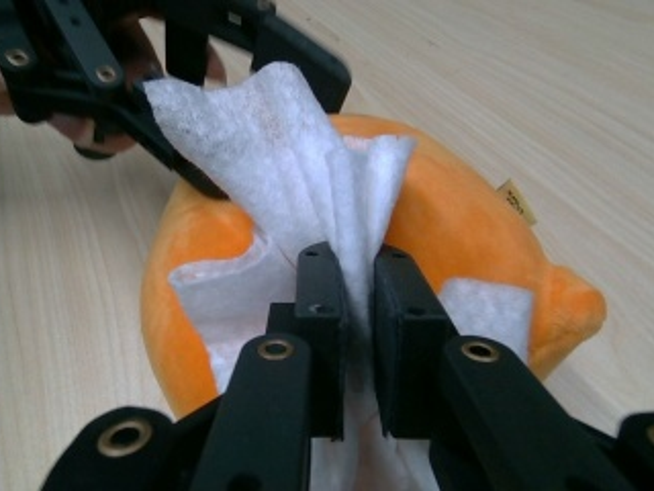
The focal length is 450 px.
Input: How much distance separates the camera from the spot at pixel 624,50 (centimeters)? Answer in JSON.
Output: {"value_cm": 33}
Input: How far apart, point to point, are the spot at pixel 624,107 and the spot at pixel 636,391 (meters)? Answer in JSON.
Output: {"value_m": 0.20}
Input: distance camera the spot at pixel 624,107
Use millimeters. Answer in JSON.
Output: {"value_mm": 288}
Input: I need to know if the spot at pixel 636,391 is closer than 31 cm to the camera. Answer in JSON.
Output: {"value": true}
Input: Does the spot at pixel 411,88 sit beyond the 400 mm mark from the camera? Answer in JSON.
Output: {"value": false}
